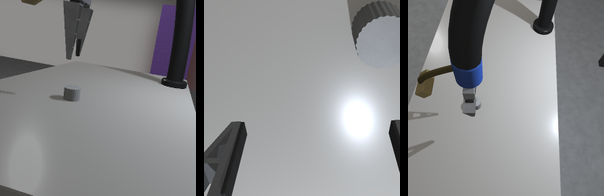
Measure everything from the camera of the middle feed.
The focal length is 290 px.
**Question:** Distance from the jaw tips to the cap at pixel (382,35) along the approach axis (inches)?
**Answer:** roughly 2.9 in

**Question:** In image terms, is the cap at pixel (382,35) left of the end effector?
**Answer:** no

